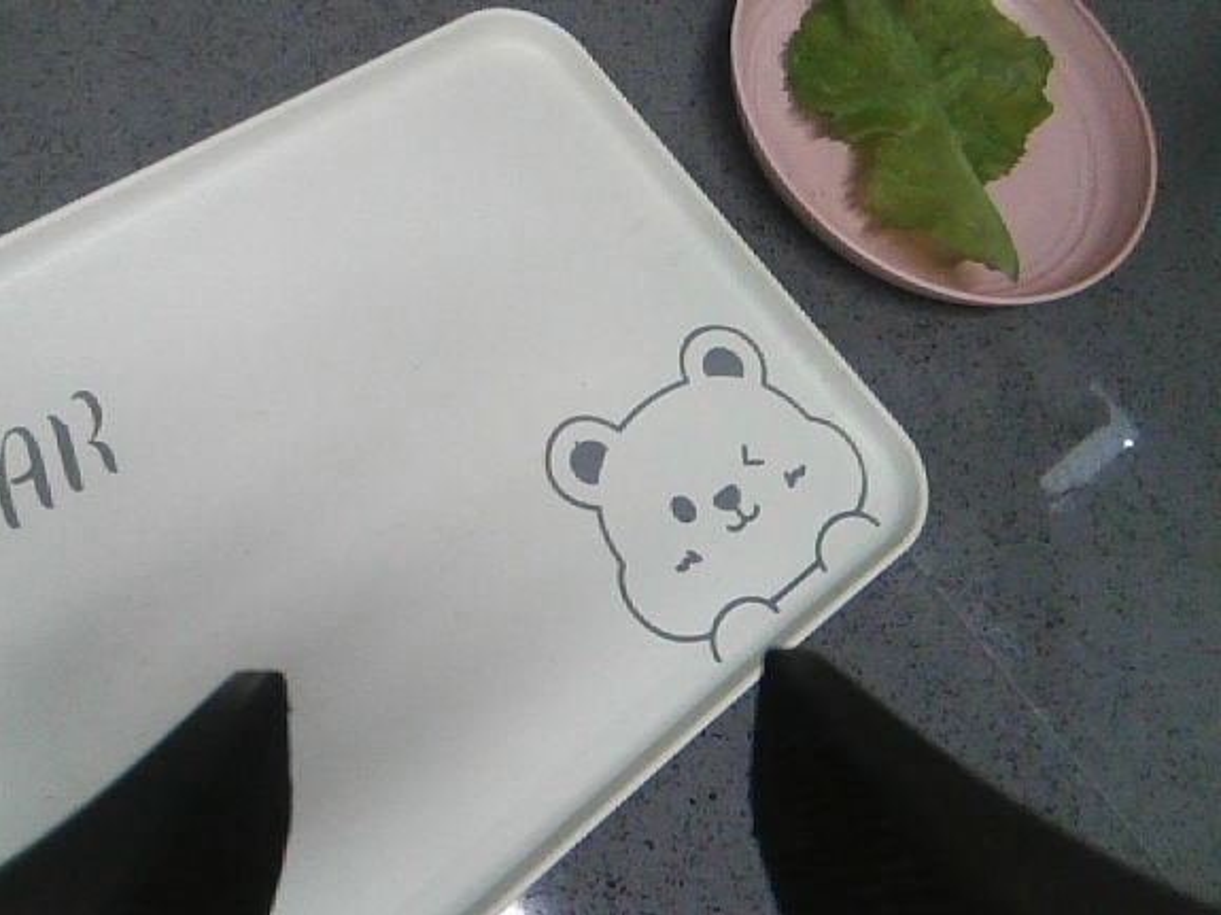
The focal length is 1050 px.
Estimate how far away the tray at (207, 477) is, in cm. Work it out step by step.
True span ≈ 27.1 cm
Opposite edges: (7, 238), (539, 872)
Apparent span = √((539 - 7)² + (872 - 238)²) = 828 px
Depth = focal length × true span / apparent span = 1050 × 27.1 / 828 = 34.4 cm
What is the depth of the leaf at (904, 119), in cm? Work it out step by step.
True span ≈ 10.5 cm
Opposite edges: (798, 98), (1025, 144)
Apparent span = √((1025 - 798)² + (144 - 98)²) = 232 px
Depth = focal length × true span / apparent span = 1050 × 10.5 / 232 = 47.5 cm
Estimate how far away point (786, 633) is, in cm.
37.4
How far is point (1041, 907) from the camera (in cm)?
7.0
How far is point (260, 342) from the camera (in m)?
0.365
